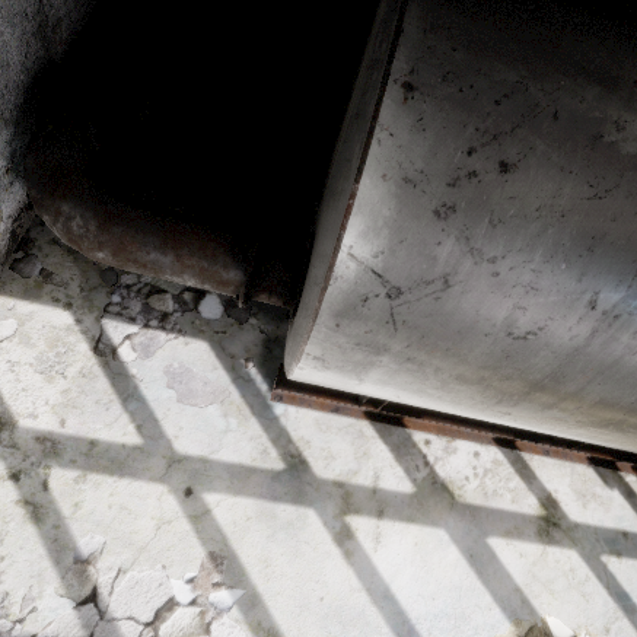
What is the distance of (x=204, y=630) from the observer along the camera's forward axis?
369cm

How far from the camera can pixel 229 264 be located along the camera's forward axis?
3914 mm

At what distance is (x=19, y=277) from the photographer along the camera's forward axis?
15.5ft

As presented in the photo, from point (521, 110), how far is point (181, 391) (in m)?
3.70

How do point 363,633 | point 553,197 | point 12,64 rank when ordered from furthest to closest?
point 12,64 → point 363,633 → point 553,197

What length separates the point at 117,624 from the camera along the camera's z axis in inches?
142

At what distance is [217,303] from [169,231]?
1.27 metres

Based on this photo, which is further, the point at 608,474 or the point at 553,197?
the point at 608,474

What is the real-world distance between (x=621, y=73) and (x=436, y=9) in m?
0.90

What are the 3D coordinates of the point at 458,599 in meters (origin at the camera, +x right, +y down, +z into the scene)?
(1.29, 2.58, 4.13)

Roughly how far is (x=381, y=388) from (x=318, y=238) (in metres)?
1.21

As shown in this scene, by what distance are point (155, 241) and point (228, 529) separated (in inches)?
98.1

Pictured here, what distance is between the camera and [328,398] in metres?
4.39

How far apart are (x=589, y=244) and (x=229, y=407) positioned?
344 cm

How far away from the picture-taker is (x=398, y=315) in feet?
7.94

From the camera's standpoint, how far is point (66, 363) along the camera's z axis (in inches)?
175

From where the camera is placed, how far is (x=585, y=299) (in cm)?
229

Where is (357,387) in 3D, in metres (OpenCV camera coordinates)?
(0.28, 0.47, 3.16)

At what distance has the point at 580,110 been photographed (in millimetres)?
2007

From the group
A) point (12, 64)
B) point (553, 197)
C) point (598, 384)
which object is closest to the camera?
point (553, 197)

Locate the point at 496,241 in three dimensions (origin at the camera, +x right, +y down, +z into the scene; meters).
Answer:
(0.85, -0.37, 2.16)

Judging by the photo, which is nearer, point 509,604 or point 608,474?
point 509,604
